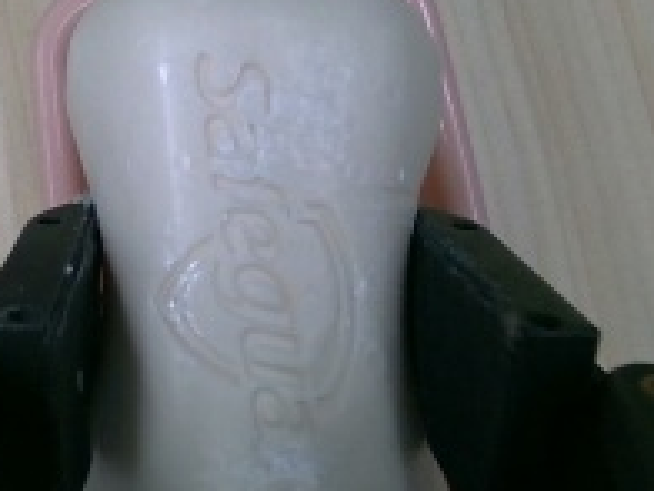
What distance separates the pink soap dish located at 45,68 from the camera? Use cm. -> Roughly 13 cm.
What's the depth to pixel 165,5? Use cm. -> Roughly 7 cm.
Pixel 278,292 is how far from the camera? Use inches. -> Roughly 3 in.
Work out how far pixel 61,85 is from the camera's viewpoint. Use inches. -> Roughly 5 in.
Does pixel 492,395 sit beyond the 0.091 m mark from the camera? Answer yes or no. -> No.
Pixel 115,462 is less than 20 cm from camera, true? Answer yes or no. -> Yes.
